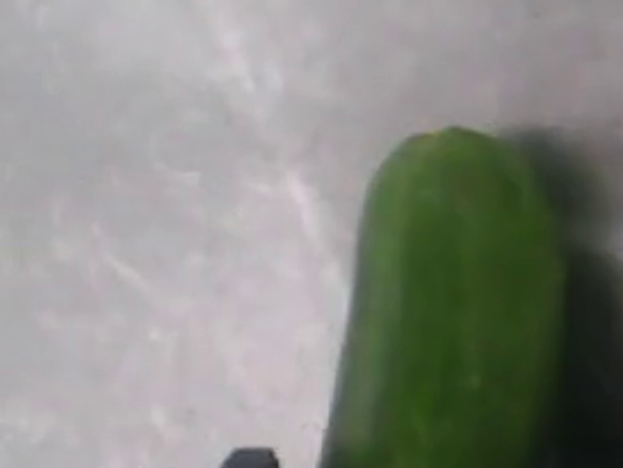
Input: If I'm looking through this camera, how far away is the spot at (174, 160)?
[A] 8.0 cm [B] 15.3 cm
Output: B
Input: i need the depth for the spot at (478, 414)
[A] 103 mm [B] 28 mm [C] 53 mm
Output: A
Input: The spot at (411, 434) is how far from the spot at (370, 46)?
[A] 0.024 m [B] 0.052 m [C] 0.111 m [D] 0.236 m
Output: B
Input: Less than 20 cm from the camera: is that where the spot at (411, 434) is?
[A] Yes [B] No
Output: A
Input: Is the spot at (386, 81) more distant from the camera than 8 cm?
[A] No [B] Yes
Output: B
